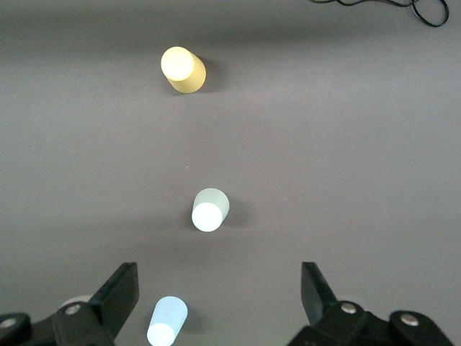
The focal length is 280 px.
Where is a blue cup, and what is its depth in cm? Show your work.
Location: (166, 322)
Edges: (151, 316), (182, 327)
Span in pixels = sqrt((182 - 151)^2 + (327 - 316)^2) = 33 px
Actual span: about 7.0 cm
Distance from the camera = focal length * actual span / span in pixels = 280 * 7.0 / 33 = 59.4 cm
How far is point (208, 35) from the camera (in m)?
0.546
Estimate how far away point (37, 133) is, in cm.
58.7
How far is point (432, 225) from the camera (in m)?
0.594
